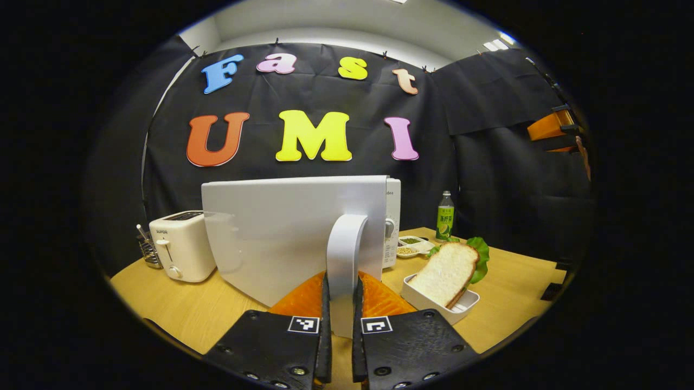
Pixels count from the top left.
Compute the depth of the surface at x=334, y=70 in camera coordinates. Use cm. Approx. 74.3 centimeters
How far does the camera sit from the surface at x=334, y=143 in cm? Approx. 75.5 centimeters
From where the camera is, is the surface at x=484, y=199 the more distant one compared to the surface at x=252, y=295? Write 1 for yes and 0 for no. 1
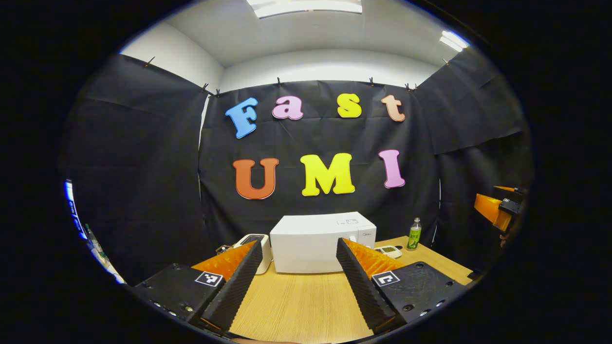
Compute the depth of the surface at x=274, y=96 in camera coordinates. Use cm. Approx. 105.4 centimeters
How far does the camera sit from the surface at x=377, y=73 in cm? Approx. 116.2 centimeters
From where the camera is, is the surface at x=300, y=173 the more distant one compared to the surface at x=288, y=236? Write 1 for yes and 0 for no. 1
